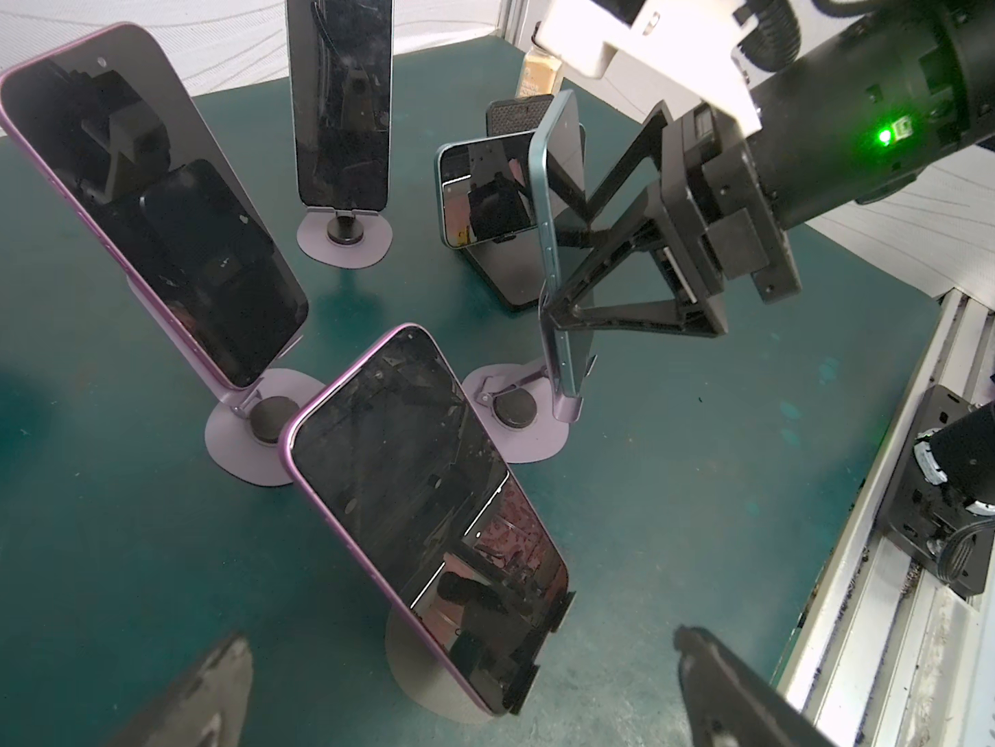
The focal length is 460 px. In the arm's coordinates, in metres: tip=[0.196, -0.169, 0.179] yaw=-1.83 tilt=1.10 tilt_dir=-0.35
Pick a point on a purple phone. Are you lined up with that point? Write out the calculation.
Purple phone: at (425, 513)
Spot straight below the gripper: (401, 717)
Error right in the image ≈ -0.003 m
Error up in the image ≈ 0.053 m
Image right, in the arm's axes = (cos(yaw), sin(yaw)) = (cos(-1.83), sin(-1.83)) = (-0.256, -0.967)
Image up, in the arm's axes = (-sin(yaw), cos(yaw)) = (0.967, -0.256)
Move = error right · image right + error up · image up = -0.003 · (-0.256, -0.967) + 0.053 · (0.967, -0.256) = (0.052, -0.011) m
Target = tip + move = (0.196, -0.169) + (0.052, -0.011) = (0.248, -0.180) m
Length of the move = √(0.052² + (-0.011)²) = 0.053 m
Lined up (within 0.02 m)? 0.053 ≥ 0.02, so no
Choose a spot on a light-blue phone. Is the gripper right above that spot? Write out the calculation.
Light-blue phone: at (553, 235)
Spot straight below the gripper: (401, 717)
Error right in the image ≈ 0.055 m
Error up in the image ≈ 0.185 m
Image right, in the arm's axes = (cos(yaw), sin(yaw)) = (cos(-1.83), sin(-1.83)) = (-0.256, -0.967)
Image up, in the arm's axes = (-sin(yaw), cos(yaw)) = (0.967, -0.256)
Move = error right · image right + error up · image up = 0.055 · (-0.256, -0.967) + 0.185 · (0.967, -0.256) = (0.165, -0.101) m
Target = tip + move = (0.196, -0.169) + (0.165, -0.101) = (0.361, -0.270) m
Length of the move = √(0.165² + (-0.101)²) = 0.193 m
Lined up (within 0.02 m)? 0.193 ≥ 0.02, so no
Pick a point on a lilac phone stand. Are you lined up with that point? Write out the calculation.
Lilac phone stand: at (519, 428)
Spot straight below the gripper: (401, 717)
Error right in the image ≈ 0.075 m
Error up in the image ≈ 0.167 m
Image right, in the arm's axes = (cos(yaw), sin(yaw)) = (cos(-1.83), sin(-1.83)) = (-0.256, -0.967)
Image up, in the arm's axes = (-sin(yaw), cos(yaw)) = (0.967, -0.256)
Move = error right · image right + error up · image up = 0.075 · (-0.256, -0.967) + 0.167 · (0.967, -0.256) = (0.142, -0.115) m
Target = tip + move = (0.196, -0.169) + (0.142, -0.115) = (0.338, -0.284) m
Length of the move = √(0.142² + (-0.115)²) = 0.183 m
Lined up (within 0.02 m)? 0.183 ≥ 0.02, so no
